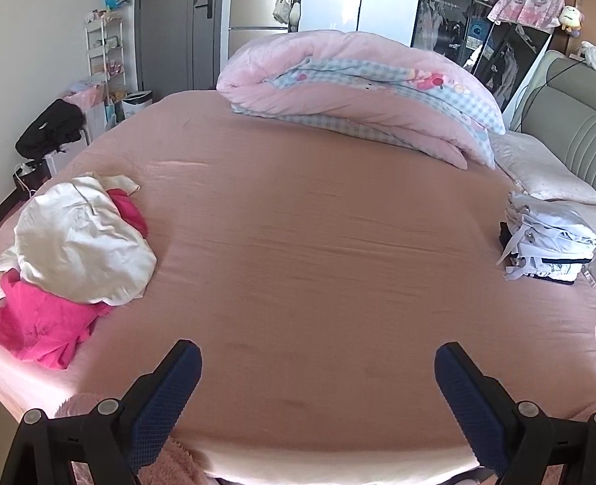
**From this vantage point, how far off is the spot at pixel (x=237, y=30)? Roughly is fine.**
~1.80 m.

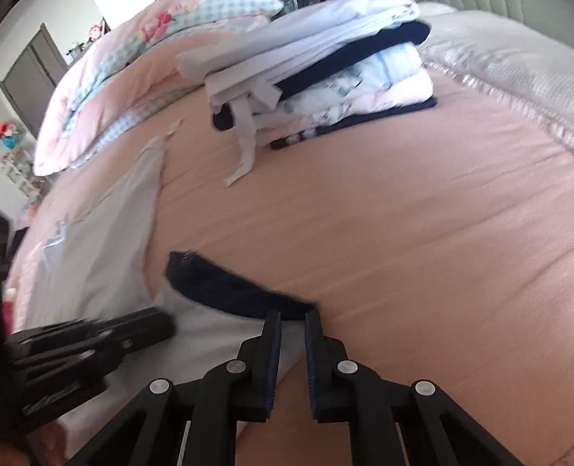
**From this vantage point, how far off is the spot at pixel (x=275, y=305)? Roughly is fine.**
~0.13 m.

